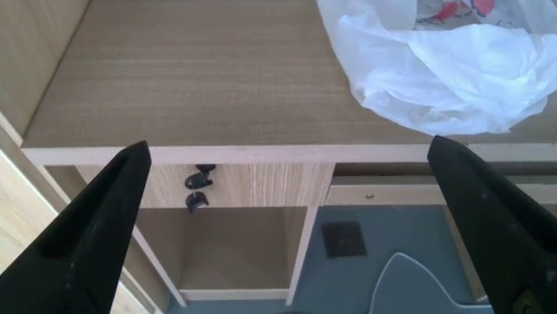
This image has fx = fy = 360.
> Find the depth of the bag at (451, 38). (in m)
0.289 m
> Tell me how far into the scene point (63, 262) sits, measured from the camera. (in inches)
2.9 in
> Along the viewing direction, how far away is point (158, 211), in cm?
65.3 cm
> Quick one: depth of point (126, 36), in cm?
43.7 cm
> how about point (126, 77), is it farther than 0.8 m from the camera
nope
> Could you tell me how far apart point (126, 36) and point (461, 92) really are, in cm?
37.8 cm
